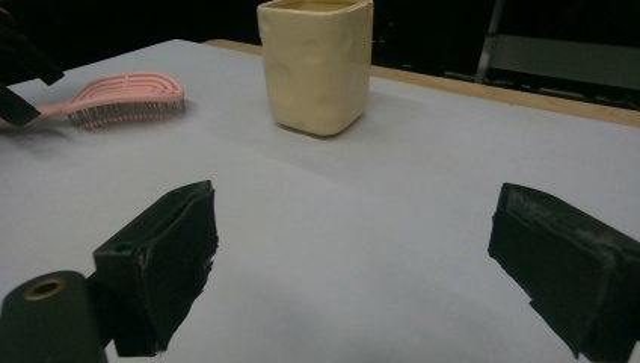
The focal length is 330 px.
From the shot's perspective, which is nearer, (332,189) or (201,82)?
(332,189)

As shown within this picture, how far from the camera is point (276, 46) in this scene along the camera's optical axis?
277 millimetres

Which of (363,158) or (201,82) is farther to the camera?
(201,82)

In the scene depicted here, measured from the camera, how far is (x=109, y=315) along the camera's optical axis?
6.3cm

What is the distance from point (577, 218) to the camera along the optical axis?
69 mm

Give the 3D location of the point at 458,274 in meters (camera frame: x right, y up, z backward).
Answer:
(0.081, -0.054, -0.190)

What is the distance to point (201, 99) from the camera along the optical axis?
40.3 centimetres

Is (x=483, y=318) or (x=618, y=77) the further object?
(x=618, y=77)

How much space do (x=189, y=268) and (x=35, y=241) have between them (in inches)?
8.60

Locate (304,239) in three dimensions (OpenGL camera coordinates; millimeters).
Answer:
(-9, -38, -215)

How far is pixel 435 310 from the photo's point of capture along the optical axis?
0.172 meters

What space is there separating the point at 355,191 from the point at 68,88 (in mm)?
437

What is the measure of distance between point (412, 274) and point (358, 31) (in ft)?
0.653

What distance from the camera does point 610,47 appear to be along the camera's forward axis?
124.9cm

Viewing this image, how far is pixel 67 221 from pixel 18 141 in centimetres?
17.2

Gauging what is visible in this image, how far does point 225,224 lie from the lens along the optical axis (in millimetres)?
229

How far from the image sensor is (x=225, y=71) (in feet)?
1.557

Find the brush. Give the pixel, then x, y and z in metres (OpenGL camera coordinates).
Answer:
(126, 99), at (-0.196, 0.084, -0.332)
